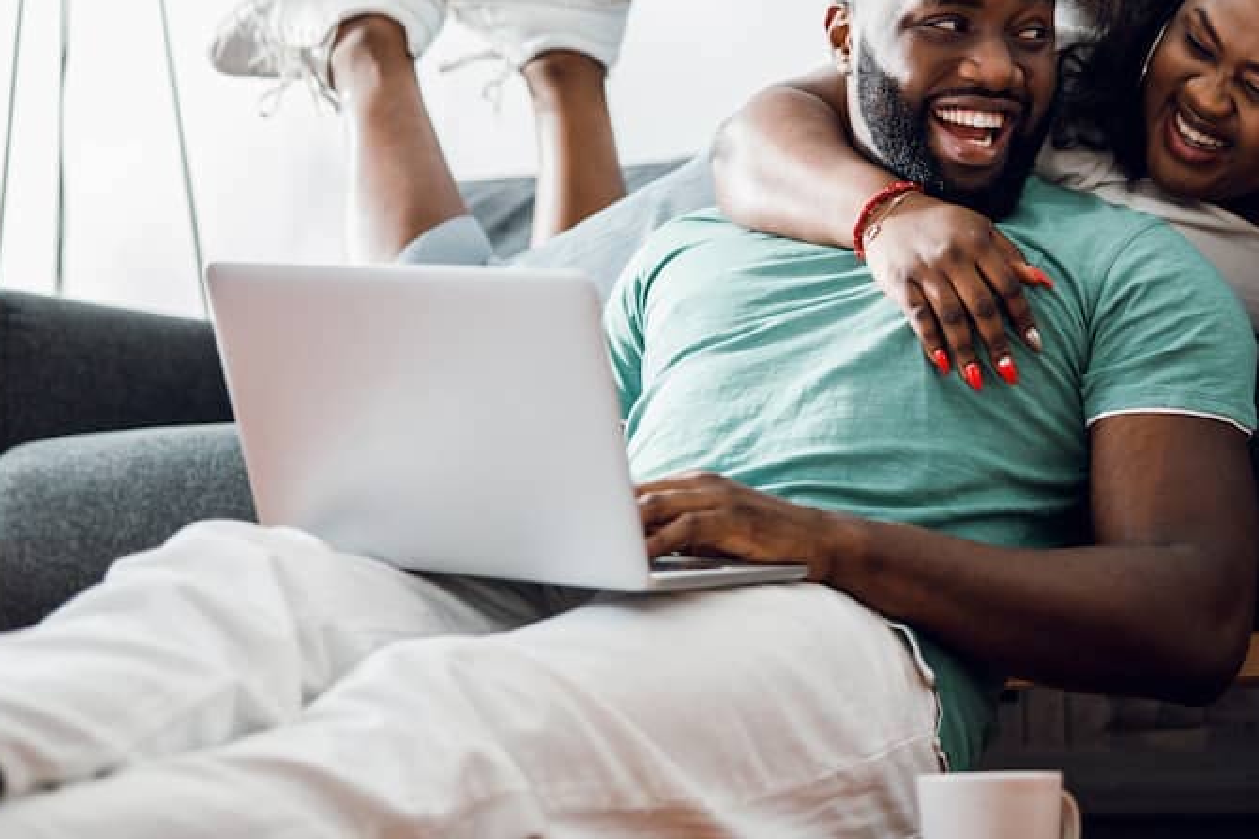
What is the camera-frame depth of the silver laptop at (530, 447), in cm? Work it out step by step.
Opposite edges: (207, 271), (804, 575)
Actual span parallel to the image plane ≈ 42.1 cm
Span in the image = √((804 − 207)² + (575 − 271)²) = 670 px
Focal length ≈ 1880 px
Depth = focal length × actual span / span in the image = 1880 × 42.1 / 670 = 118.1 cm
